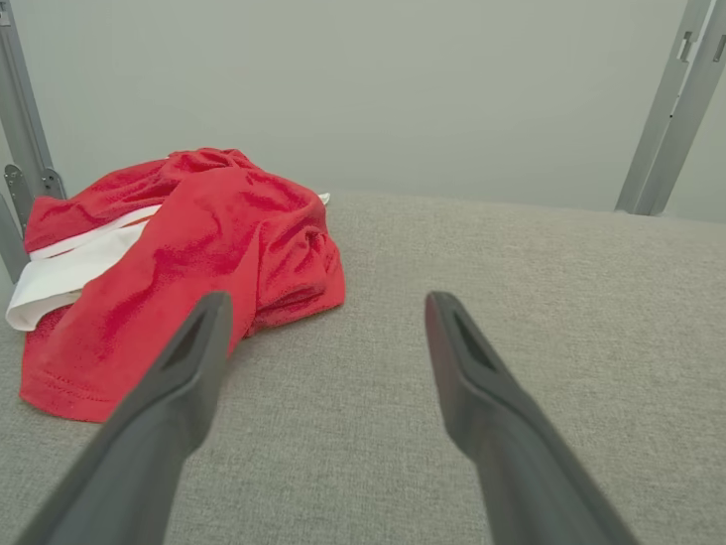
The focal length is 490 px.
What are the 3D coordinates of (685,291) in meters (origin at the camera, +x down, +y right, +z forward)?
(0.013, 0.220, 0.351)

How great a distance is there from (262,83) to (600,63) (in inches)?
18.99

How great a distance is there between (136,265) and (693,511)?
30.4 cm

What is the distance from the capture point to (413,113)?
75.0cm

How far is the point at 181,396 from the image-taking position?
0.244 feet

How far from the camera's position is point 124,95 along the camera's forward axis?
0.75m

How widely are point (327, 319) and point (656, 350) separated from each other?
0.627ft

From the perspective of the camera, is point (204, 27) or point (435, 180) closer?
point (204, 27)

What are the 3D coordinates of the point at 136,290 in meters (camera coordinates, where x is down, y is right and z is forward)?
(0.010, -0.133, 0.272)

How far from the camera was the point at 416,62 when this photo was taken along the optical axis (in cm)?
71.2

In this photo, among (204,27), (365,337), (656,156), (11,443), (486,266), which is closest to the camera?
(11,443)

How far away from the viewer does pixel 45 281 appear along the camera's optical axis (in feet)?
0.90

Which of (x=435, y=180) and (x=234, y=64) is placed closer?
(x=234, y=64)

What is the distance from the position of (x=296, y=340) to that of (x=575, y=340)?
6.46 inches

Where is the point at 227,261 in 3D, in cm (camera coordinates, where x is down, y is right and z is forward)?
(-0.7, -8.7, 30.6)

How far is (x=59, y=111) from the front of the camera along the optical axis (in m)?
0.77

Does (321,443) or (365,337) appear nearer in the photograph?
(321,443)

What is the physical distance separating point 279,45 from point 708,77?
0.60 meters

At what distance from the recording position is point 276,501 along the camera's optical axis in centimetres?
20.3

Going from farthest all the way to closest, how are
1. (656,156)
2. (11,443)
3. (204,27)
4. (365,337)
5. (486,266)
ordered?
(656,156) > (204,27) > (486,266) > (365,337) > (11,443)

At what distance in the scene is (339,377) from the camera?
259 mm

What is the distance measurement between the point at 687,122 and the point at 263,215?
0.70 m

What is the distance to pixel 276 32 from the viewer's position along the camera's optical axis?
2.285 feet
